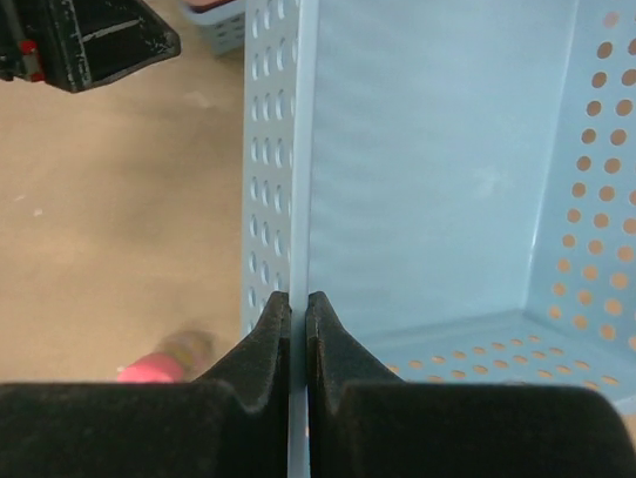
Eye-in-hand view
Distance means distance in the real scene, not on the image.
distance the point at (128, 141) to the point at (403, 309) = 31.5 centimetres.
lens-to-point at (602, 41) distance = 24.6 centimetres.
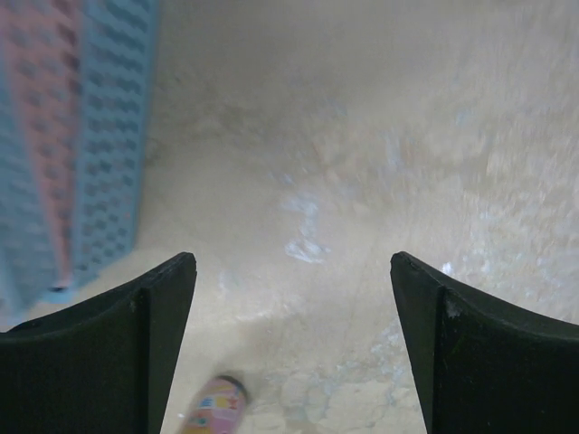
distance the point at (231, 369) to the point at (365, 275) = 16.1 centimetres.
lens-to-point at (231, 245) distance = 31.0 centimetres.
